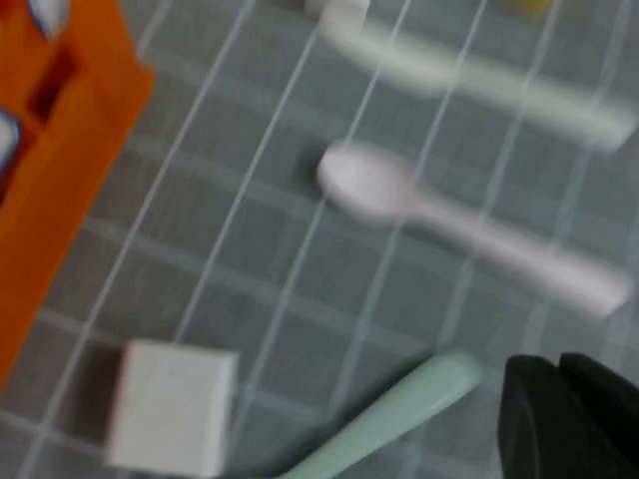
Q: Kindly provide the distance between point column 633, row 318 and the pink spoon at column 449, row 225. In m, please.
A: 0.106
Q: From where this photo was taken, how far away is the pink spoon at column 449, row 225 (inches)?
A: 12.8
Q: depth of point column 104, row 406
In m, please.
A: 0.284
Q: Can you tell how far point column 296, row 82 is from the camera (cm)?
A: 34.3
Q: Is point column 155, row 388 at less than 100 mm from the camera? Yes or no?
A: no
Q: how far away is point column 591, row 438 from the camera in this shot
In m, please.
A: 0.081
